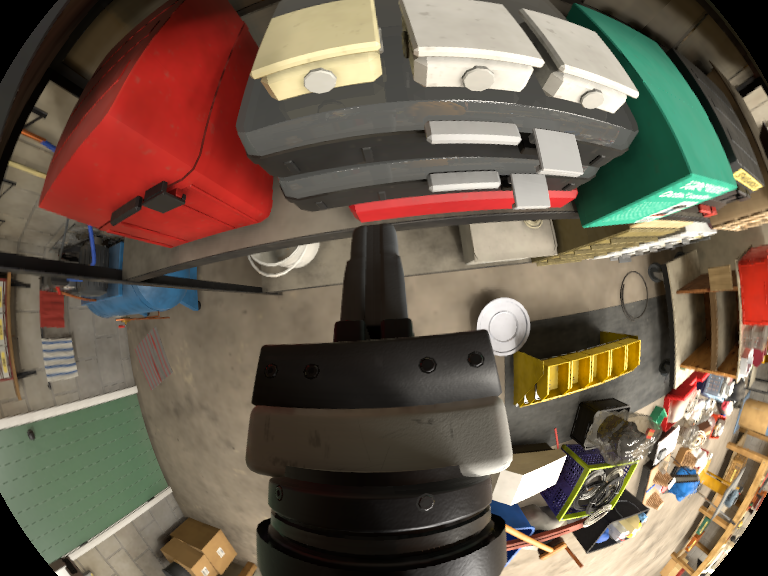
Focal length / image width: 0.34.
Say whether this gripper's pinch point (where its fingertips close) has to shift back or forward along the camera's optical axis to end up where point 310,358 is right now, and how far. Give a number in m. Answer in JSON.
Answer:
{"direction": "back", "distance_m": 0.058}

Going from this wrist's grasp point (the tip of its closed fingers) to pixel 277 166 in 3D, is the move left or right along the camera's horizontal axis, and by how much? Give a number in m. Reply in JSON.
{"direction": "left", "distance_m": 0.086}

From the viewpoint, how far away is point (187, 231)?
31.0cm

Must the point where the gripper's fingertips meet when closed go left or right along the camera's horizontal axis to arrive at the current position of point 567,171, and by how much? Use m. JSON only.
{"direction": "right", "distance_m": 0.137}

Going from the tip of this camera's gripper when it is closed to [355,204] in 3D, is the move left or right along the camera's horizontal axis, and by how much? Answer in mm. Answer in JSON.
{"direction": "left", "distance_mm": 27}

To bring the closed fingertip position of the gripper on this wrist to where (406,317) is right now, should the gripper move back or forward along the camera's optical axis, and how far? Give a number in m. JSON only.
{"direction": "back", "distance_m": 0.040}

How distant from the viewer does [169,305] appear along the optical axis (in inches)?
36.08

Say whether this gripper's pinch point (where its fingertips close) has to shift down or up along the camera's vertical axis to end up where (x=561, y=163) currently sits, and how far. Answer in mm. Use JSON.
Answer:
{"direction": "up", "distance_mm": 65}

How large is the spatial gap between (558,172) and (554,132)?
3.2 cm

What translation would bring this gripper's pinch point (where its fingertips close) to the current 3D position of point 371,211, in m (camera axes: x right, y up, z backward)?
(-0.010, 0.062, -0.161)

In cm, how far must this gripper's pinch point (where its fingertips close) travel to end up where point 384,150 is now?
10.5

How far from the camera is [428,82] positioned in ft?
0.418

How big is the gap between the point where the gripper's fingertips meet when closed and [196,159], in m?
0.204

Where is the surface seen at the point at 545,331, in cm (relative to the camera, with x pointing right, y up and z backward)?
(77.1, -20.8, -107.7)

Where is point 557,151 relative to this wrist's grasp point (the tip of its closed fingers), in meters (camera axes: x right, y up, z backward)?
(0.130, 0.074, -0.015)

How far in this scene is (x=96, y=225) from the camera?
7.44 inches

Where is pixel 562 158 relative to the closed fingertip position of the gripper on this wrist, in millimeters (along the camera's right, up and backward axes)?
(134, 69, -15)

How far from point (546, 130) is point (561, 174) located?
35 mm

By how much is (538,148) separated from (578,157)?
1.46 inches

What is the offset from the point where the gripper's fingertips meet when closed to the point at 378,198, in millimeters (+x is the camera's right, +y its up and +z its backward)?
(-2, 70, -140)
